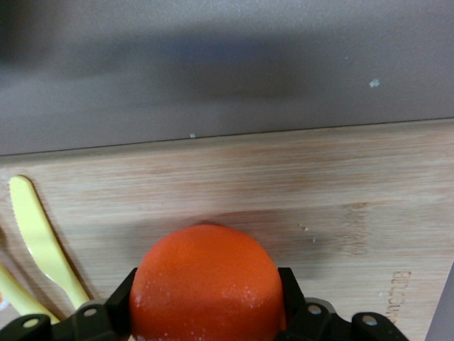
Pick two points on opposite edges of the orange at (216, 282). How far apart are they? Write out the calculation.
Real span ≈ 6.4 cm
Edge pixels: (133, 282), (280, 282)
Span in the image = 280 − 133 = 147 px
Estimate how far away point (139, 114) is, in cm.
13.4
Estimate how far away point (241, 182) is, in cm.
13.5
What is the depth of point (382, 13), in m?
0.108
